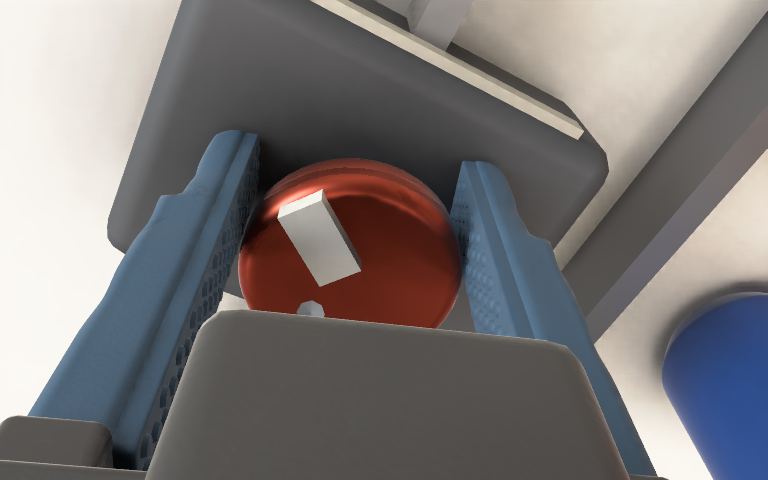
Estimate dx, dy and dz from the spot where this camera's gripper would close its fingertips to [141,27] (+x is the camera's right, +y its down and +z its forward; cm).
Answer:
(-6.8, -4.8, 2.7)

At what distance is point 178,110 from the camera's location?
15.7 cm

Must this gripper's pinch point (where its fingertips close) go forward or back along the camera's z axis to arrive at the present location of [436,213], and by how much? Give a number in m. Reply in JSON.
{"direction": "back", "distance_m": 0.029}

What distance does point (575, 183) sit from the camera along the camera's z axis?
0.171 metres

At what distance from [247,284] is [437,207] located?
0.046m

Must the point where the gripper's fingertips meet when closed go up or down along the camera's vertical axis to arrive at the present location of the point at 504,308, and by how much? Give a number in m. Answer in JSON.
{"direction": "down", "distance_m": 0.029}

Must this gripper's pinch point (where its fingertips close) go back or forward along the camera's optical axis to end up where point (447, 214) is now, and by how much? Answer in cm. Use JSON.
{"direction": "back", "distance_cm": 2.2}

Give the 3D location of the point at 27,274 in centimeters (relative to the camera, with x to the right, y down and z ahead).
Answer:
(-13.5, 1.3, 24.1)

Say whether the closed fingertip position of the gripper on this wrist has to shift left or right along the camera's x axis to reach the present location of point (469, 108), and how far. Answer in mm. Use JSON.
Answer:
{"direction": "right", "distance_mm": 28}

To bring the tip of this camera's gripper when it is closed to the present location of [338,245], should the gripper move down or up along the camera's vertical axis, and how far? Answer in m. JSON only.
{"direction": "down", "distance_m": 0.018}

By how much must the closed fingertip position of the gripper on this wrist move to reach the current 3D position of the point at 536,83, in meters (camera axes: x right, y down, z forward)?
(0.057, -0.034, 0.040)

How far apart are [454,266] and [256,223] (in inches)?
1.77

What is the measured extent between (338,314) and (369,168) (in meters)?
0.036

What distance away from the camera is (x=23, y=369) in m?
0.266

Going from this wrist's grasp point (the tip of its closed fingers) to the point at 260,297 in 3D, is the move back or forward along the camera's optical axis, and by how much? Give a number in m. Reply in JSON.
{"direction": "back", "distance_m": 0.022}

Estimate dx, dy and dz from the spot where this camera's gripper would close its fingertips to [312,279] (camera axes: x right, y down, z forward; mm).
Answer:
(-9, 26, -24)

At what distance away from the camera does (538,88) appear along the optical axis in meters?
0.208

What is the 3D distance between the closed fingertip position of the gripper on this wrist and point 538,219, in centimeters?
5.2

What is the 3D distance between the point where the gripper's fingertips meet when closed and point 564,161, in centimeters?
5.5

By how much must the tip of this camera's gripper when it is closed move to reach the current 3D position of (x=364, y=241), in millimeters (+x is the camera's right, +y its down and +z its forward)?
(2, 17, -29)
